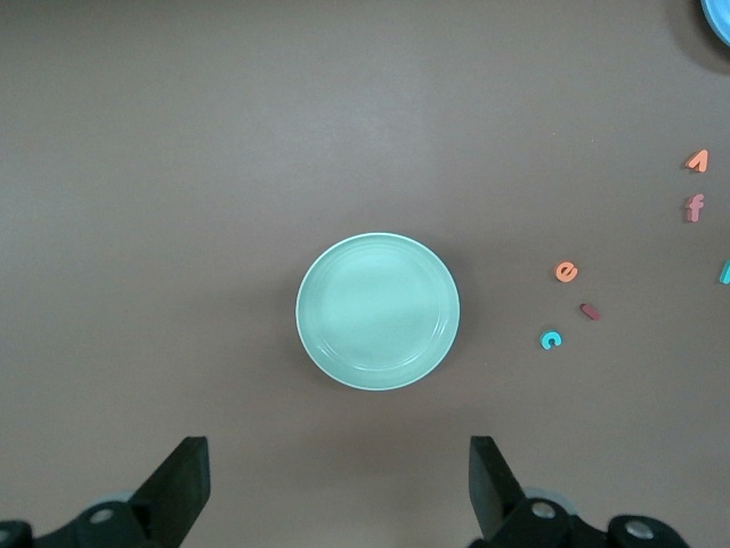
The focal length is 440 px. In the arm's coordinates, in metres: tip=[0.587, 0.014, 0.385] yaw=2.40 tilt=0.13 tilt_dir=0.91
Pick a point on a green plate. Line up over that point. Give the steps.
Green plate: at (379, 297)
Spot straight below the gripper: (356, 260)
Gap right in the picture ≈ 0.027 m
Gap up in the picture ≈ -0.047 m
Picture right, in the arm's axes = (cos(yaw), sin(yaw)) = (cos(2.40), sin(2.40)) = (-0.737, 0.675)
Picture up, in the arm's axes = (-sin(yaw), cos(yaw)) = (-0.675, -0.737)
Move = gap right × picture right + gap up × picture up = 0.027 × (-0.737, 0.675) + (-0.047) × (-0.675, -0.737) = (0.012, 0.053) m
New position = tip + move = (0.587, 0.014) + (0.012, 0.053) = (0.599, 0.067) m
Length of the move = √(0.012² + 0.053²) = 0.054 m
Lined up already (within 0.02 m)? 0.054 ≥ 0.02, so no
